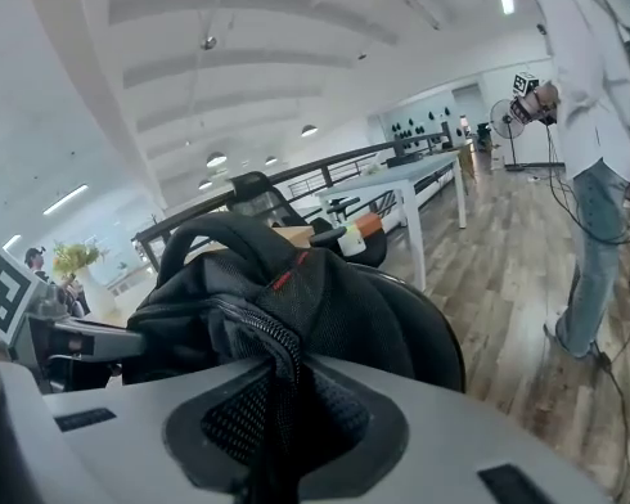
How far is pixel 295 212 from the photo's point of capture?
1.388 metres

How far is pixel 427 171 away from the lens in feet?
3.654

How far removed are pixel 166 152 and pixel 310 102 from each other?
490.4cm

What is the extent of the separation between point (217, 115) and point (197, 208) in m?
4.910

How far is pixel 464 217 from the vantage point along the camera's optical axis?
5.772 feet

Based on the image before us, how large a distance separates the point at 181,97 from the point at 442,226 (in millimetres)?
5218

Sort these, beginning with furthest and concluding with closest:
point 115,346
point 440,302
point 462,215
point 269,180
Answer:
point 462,215, point 269,180, point 440,302, point 115,346

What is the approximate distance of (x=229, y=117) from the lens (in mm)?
4563

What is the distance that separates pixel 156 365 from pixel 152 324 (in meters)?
0.047

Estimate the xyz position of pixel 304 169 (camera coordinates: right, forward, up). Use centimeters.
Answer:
(-8.1, 157.2, 69.8)

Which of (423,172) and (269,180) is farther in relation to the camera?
(269,180)

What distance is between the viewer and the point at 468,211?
2182 millimetres

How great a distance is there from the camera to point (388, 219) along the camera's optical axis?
237.4 cm

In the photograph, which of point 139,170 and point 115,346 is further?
point 139,170

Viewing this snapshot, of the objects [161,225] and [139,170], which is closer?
[161,225]

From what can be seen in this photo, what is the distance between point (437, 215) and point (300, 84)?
5303 mm

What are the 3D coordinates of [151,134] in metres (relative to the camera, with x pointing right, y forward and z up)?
(-3.785, 3.284, 2.893)

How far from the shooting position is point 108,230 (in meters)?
3.379

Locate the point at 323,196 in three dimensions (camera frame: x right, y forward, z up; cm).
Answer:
(7.1, 152.9, 44.5)

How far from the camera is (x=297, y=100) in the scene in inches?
215.08

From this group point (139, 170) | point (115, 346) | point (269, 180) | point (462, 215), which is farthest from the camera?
point (139, 170)

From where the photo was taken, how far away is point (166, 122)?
332.0 centimetres

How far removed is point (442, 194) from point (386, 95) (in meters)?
3.662
